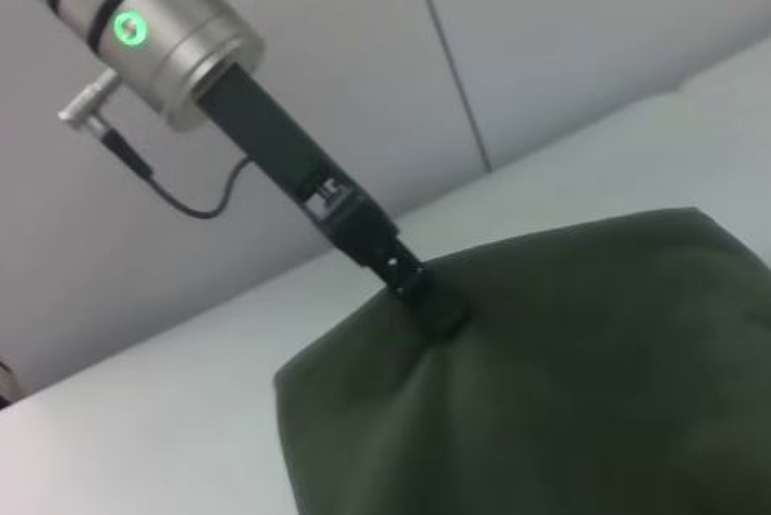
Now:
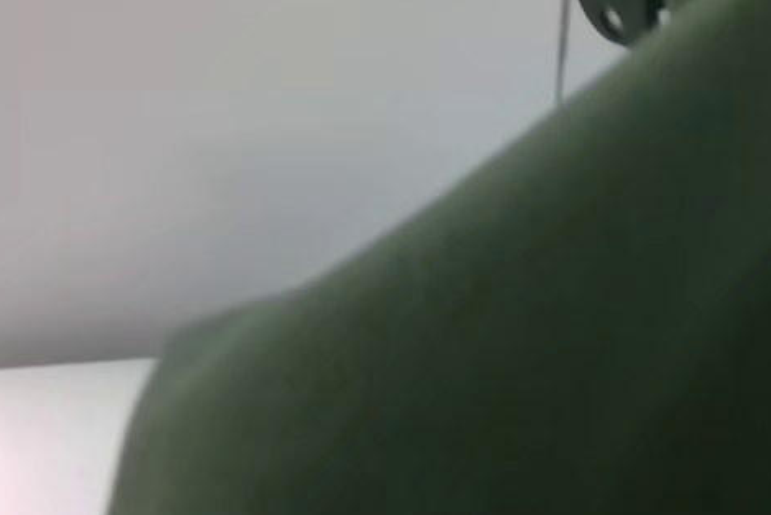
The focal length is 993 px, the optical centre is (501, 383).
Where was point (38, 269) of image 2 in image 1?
[85, 288]
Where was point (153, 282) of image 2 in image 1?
[174, 264]
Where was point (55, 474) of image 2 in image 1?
[154, 435]
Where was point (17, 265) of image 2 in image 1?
[68, 291]
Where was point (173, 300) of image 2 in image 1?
[196, 272]
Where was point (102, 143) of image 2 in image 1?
[88, 171]
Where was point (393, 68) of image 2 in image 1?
[286, 11]
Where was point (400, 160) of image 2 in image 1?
[324, 86]
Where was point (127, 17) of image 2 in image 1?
[62, 62]
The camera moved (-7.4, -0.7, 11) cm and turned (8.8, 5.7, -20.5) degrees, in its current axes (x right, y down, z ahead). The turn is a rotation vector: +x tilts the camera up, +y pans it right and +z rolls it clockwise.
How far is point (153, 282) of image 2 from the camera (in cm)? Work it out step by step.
Match in image 1: (174, 264)
Lens distortion: small
Without the rotation = (174, 264) rotated by (-8.8, -5.7, 20.5) degrees = (106, 286)
Shift in x = 106 − 153 = -47 px
Pixels from centre = 106 − 501 = -395 px
Depth = (focal length × move right − pixels from centre × move ahead) ÷ shift = (993 × (-7.4) − (-395) × 11) ÷ (-47) = (-7348.2 − (-4345)) ÷ (-47) = -3003.2 ÷ (-47) = 63.9 cm
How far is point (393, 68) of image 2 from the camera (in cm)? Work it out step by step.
Match in image 1: (286, 11)
Lens distortion: small
Without the rotation = (286, 11) rotated by (-8.8, -5.7, 20.5) degrees = (310, 102)
Shift in x = 310 − 393 = -83 px
Pixels from centre = 310 − 501 = -191 px
Depth = (focal length × move right − pixels from centre × move ahead) ÷ shift = (993 × (-7.4) − (-191) × 11) ÷ (-83) = (-7348.2 − (-2101)) ÷ (-83) = -5247.2 ÷ (-83) = 63.2 cm
